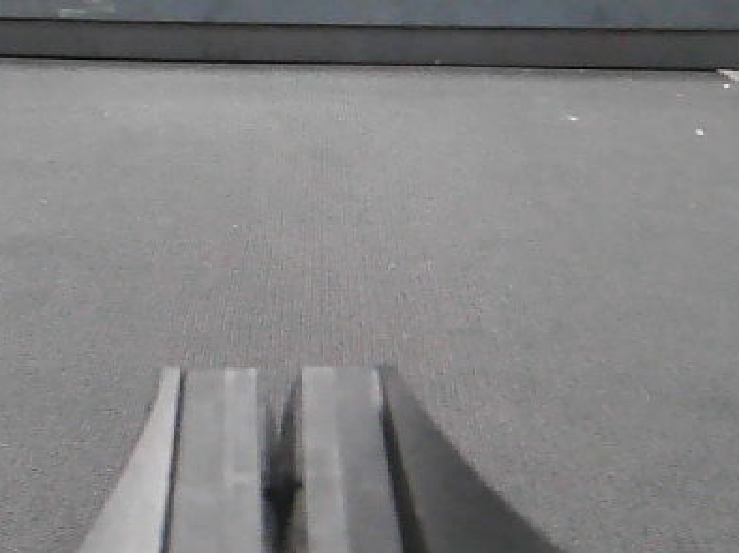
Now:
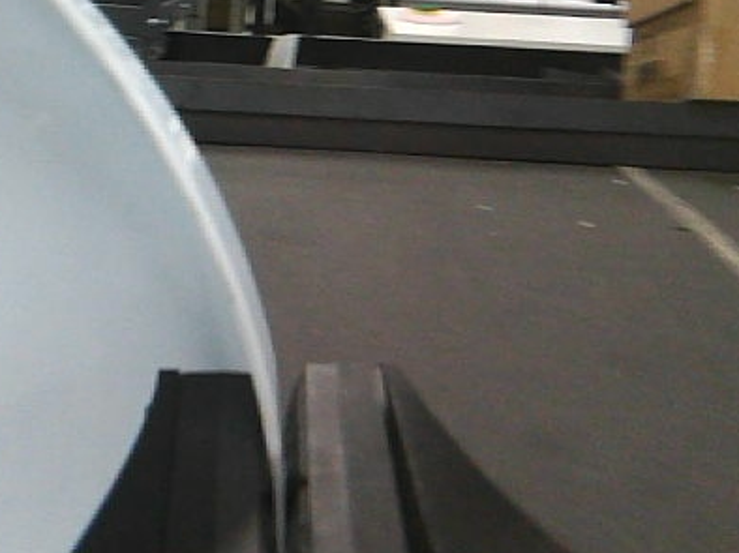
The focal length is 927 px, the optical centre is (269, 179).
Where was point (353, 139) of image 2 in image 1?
[407, 52]
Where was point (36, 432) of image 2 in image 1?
out of view
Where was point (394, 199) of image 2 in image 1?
[464, 113]
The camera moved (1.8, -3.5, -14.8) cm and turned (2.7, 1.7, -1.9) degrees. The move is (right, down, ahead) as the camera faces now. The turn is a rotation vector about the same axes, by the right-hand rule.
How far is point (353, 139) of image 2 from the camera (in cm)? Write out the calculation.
In image 1: (407, 52)
Lens distortion: small
Without the rotation = (407, 52) rotated by (-2.7, -1.7, 1.9) degrees = (382, 101)
Shift in y = 101 − 139 = -38 px
Pixels from centre = 101 − 179 = -78 px
Depth = (focal length × move down − pixels from centre × move ahead) ÷ shift = (927 × (-3.5) − (-78) × (-14.8)) ÷ (-38) = (-3244.5 − 1154.4) ÷ (-38) = -4398.9 ÷ (-38) = 115.8 cm
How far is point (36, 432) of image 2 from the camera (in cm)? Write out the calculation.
In image 1: out of view, so can't triangulate
Depth by eye ≈ 15.1 cm
